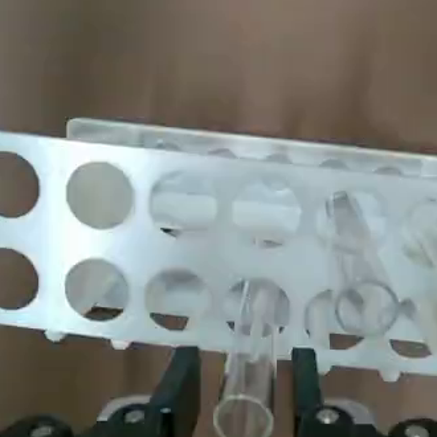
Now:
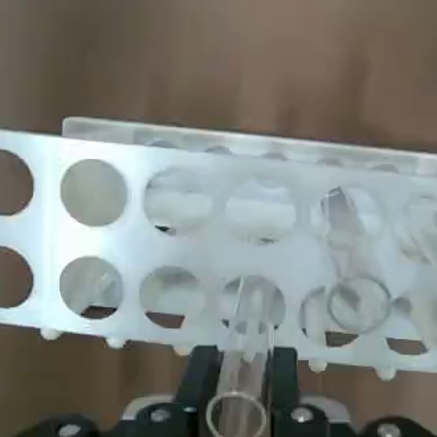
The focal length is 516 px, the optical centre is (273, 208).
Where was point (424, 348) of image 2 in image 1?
[428, 351]
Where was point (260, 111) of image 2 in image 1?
[264, 113]
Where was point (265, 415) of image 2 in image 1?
[272, 417]
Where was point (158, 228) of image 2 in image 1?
[163, 230]
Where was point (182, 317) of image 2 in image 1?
[186, 318]
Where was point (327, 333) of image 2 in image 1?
[331, 335]
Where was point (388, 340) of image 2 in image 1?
[392, 343]
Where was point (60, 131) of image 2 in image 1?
[64, 133]
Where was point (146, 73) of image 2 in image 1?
[150, 75]
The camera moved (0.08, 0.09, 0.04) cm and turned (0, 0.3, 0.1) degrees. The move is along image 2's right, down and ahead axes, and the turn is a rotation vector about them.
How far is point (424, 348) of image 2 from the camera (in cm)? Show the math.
Same point in image 1: (428, 351)
Lens distortion: small
Corrected for the turn = (428, 351) rotated by (0, -0.3, -0.1) degrees = (425, 351)
Parallax in y = 351 - 348 = 3 px, too small to triangulate
Depth by eye: about 18.2 cm
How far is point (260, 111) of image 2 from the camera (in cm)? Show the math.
Same point in image 1: (264, 113)
Lens distortion: small
Corrected for the turn = (264, 113) rotated by (0, -0.3, -0.1) degrees = (261, 113)
Parallax in y = 113 - 111 = 2 px, too small to triangulate
Depth by eye: about 25.6 cm
